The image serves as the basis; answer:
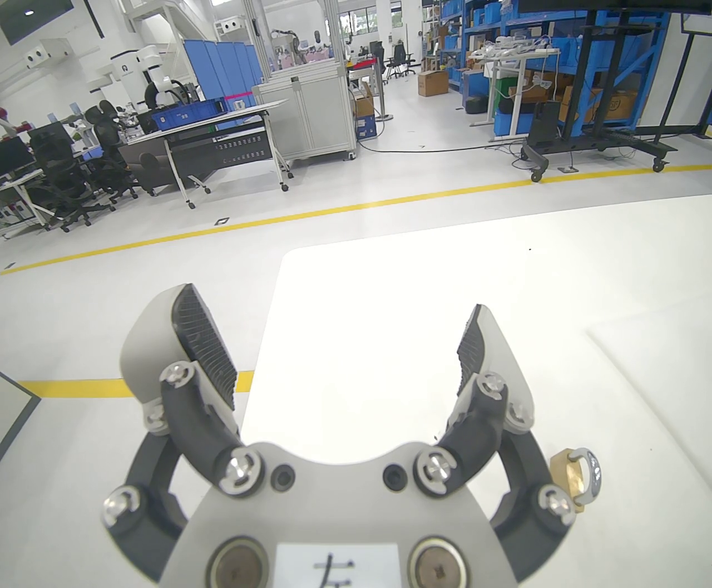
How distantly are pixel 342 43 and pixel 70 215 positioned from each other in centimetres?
407.3

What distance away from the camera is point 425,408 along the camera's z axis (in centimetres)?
27.4

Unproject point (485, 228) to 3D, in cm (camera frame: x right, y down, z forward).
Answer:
(24.6, -11.7, 46.5)

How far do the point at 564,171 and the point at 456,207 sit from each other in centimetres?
99.6

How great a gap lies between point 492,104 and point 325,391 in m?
4.136

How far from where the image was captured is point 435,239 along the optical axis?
1.526 ft

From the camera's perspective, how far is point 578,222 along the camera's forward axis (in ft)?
1.432

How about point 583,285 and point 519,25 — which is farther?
point 519,25

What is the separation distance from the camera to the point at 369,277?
0.425 meters

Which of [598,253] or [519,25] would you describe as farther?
[519,25]

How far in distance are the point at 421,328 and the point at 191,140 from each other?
3.175 m

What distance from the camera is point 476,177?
220.7cm

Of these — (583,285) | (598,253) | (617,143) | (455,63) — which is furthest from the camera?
(455,63)

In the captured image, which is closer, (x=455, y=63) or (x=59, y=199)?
(x=59, y=199)

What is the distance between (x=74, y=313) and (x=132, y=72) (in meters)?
3.247

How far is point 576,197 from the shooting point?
5.725 feet

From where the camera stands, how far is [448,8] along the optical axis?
4.518 metres

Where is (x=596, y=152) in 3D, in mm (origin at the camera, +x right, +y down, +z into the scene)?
(2205, -1250, 2174)

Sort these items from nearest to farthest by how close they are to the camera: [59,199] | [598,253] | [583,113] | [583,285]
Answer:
[583,285] → [598,253] → [583,113] → [59,199]

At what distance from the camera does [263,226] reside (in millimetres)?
2246

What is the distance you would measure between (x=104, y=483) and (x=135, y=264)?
1.790 metres

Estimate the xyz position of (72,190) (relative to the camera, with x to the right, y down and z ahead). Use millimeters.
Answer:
(-3554, -1345, 3188)

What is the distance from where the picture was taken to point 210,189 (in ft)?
10.432
